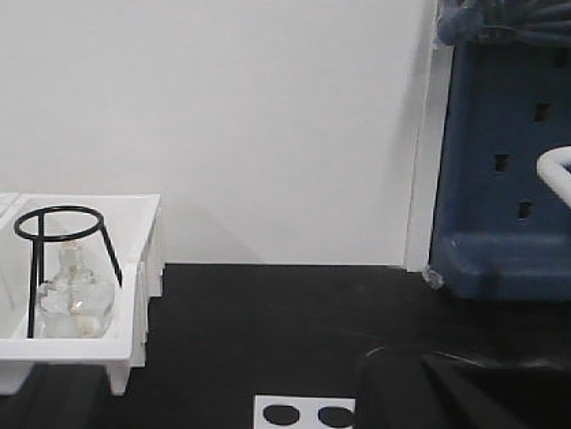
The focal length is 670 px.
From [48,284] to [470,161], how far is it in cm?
47.3

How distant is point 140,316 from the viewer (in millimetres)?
597

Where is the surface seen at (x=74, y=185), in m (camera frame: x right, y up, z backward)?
(-0.254, 0.035, -0.799)

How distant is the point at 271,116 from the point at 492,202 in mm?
271

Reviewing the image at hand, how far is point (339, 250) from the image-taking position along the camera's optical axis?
848 mm

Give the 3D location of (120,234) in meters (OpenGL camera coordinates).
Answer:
(-0.182, -0.022, -0.735)

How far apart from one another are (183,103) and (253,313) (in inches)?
9.91

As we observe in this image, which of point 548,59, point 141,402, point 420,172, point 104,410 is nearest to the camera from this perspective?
point 104,410

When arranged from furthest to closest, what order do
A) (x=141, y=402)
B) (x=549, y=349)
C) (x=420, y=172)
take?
(x=420, y=172)
(x=549, y=349)
(x=141, y=402)

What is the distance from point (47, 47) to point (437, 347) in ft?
1.721

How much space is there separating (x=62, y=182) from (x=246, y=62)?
0.264 meters

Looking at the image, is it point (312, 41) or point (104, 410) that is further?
point (312, 41)

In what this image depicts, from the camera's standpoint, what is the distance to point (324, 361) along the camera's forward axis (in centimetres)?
65.0

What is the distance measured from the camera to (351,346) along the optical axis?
676 millimetres

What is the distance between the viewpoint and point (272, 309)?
740mm

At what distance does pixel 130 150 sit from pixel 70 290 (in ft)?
0.697

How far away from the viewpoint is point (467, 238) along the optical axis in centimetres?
80.0

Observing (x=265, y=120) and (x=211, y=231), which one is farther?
(x=211, y=231)

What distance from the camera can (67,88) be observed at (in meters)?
0.755

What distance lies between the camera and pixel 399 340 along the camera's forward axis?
69.1cm

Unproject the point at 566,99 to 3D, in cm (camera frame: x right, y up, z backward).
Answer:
(29.8, 12.3, -75.6)

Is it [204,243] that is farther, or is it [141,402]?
[204,243]

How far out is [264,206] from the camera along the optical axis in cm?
82.1
